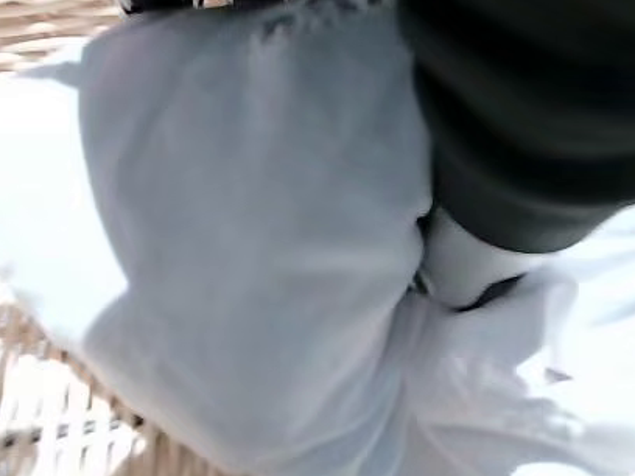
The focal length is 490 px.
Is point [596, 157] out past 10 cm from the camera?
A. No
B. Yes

A. No

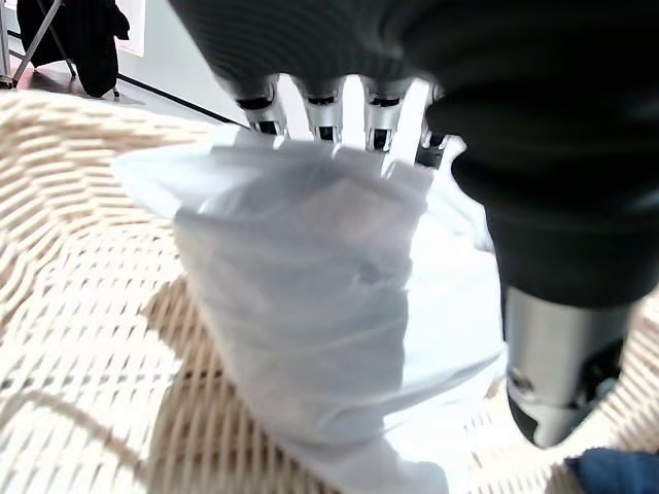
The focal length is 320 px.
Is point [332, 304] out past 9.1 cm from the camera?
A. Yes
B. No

A. Yes

